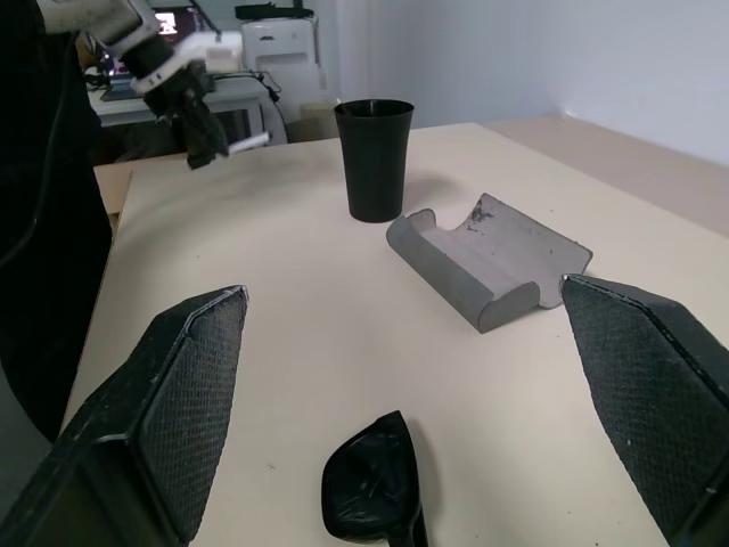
Kindly provide the distance between the surface at (236, 271) and the cup at pixel (374, 158).
=> 17.4 centimetres
Kindly provide the distance between the surface at (705, 423) and the surface at (436, 516).
=> 18.5 centimetres
Kindly provide the distance between the surface at (502, 459) and the surface at (525, 285).
=> 13.8 centimetres
Kindly provide the distance between the surface at (433, 215) and the surface at (183, 434).
=> 40.6 centimetres
From where this photo was taken, how far away is the cup at pixel (374, 158)?
=> 44.8 centimetres
does the camera sit more than 4 centimetres from the surface at (705, 423)
Yes or no?
=> Yes
Can you tell how far the surface at (525, 285) is from the camera?
=> 33.3 centimetres
please estimate depth for the surface at (236, 271)
=> 42.1 centimetres
